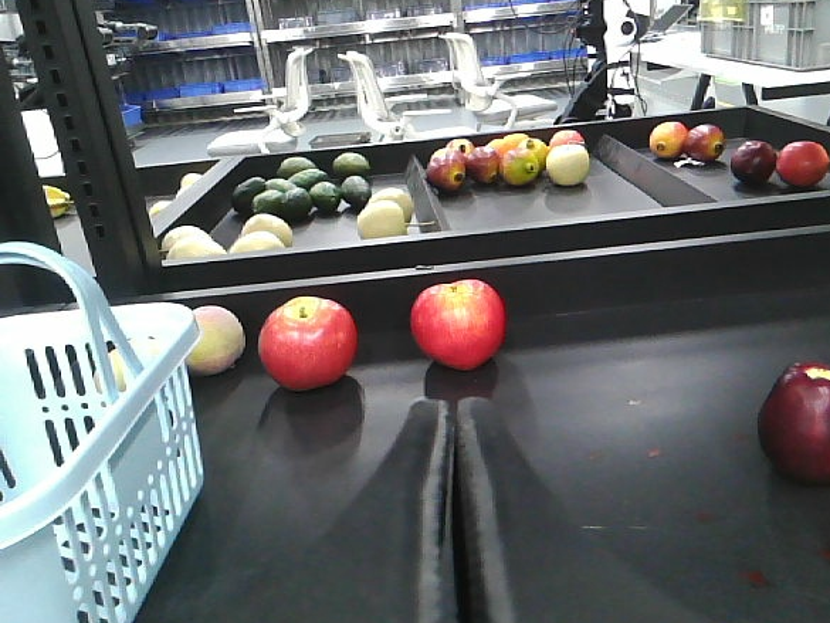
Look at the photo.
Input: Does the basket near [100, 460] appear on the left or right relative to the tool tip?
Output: Left, that's it.
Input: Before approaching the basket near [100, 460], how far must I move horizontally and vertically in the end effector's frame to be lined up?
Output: Move the gripper 7.4 inches to the left and 6.3 inches down.
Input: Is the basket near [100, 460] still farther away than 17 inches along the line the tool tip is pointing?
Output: Nope
